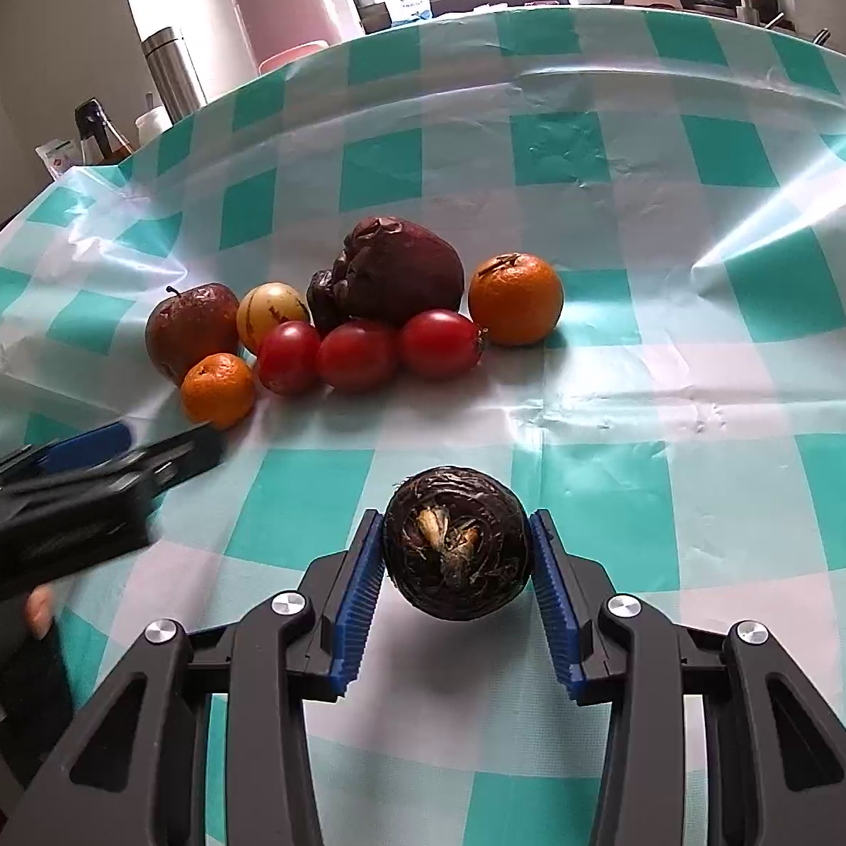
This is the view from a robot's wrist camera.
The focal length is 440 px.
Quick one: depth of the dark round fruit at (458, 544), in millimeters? Depth: 103 millimeters.
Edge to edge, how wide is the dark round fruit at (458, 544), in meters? That'd be about 0.039 meters.
